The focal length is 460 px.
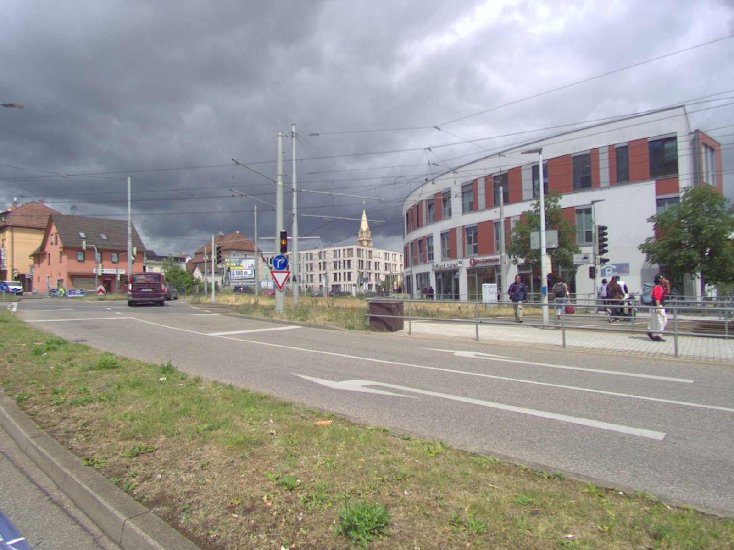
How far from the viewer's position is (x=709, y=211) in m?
27.2

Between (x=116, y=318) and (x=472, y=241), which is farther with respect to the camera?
(x=472, y=241)

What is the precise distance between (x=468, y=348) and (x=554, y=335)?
341 centimetres

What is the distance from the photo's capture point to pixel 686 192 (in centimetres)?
3107

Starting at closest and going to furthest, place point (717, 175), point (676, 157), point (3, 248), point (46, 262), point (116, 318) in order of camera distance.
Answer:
point (116, 318) < point (676, 157) < point (717, 175) < point (46, 262) < point (3, 248)

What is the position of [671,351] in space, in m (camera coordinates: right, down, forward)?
(5.94, 1.45, 9.33)

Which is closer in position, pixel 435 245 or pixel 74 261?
pixel 435 245

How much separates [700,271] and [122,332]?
96.7 ft

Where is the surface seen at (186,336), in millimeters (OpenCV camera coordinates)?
(-4729, 1559, 11774)

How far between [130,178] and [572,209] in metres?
36.9

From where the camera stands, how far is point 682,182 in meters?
31.3

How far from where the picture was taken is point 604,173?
34.0m

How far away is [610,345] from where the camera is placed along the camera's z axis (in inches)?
393

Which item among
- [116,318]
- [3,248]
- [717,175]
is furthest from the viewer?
[3,248]

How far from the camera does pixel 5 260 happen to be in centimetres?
7204

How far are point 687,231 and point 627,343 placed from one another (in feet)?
71.8

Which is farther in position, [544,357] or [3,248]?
[3,248]

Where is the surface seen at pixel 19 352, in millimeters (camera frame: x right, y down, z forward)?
(-6088, 1320, 7677)

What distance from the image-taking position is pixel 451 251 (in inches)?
1786

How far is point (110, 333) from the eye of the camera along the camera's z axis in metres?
12.0

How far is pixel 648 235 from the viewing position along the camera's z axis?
32.3 metres

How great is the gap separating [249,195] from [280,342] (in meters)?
11.8

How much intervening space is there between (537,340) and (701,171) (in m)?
30.4
